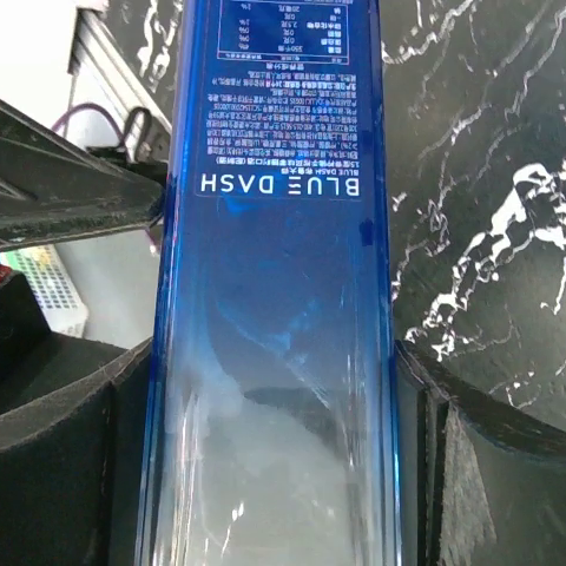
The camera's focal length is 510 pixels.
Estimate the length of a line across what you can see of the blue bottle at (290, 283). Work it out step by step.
Actual span ≈ 5.6 cm
Opposite edges: (160, 283), (388, 283)
Span in the image = 388 − 160 = 228 px
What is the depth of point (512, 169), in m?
0.317
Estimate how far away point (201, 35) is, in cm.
14.6
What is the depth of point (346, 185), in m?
0.134
